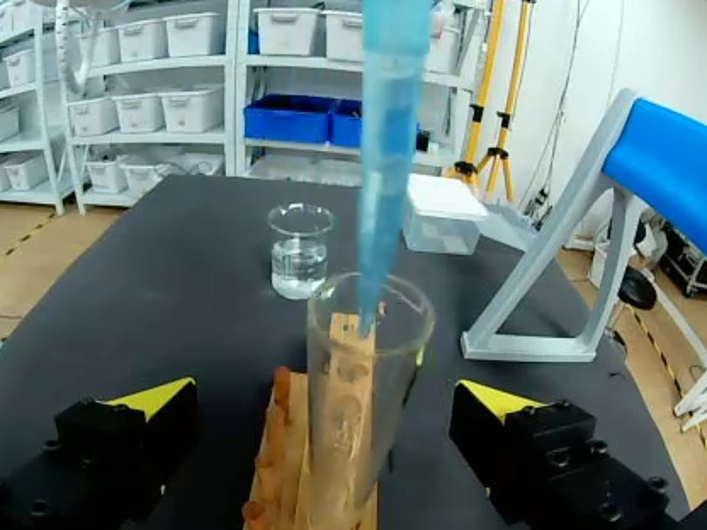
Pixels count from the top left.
depth to the spot at pixel (325, 95) - 2.1 m
viewer distance to the spot at pixel (607, 391) - 0.3 m
camera-nearest of the spot at pixel (627, 267) and the spot at pixel (138, 124) - The spot at pixel (627, 267)
shallower of the spot at pixel (422, 386) and the spot at pixel (553, 226) - The spot at pixel (553, 226)
the spot at pixel (561, 4) distance from lens - 1.6 m
